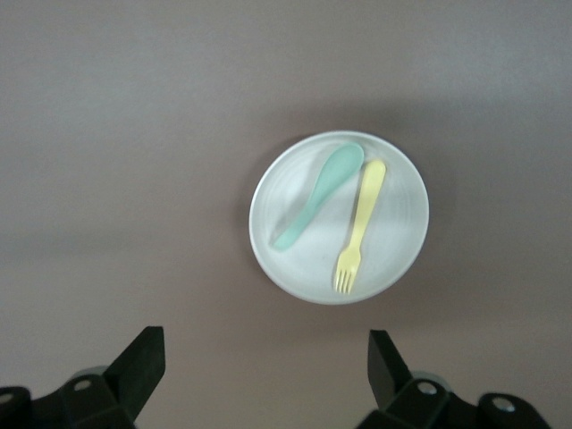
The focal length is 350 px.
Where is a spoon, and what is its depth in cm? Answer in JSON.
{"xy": [344, 163], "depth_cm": 36.5}
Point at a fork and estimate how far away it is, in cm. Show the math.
Pixel: (374, 173)
Opposite edges: (339, 292), (379, 159)
Apparent size = sqrt((379 - 339)^2 + (292 - 159)^2) = 139 px
Real size: about 16.4 cm
Depth = focal length * real size / apparent size = 350 * 16.4 / 139 = 41.3 cm
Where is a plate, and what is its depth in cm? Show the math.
Pixel: (302, 270)
Opposite edges: (249, 217), (428, 217)
Apparent size = 428 - 249 = 179 px
Real size: about 19.8 cm
Depth = focal length * real size / apparent size = 350 * 19.8 / 179 = 38.7 cm
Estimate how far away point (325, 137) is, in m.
0.363
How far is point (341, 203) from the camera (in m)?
0.396
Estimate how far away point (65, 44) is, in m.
0.332
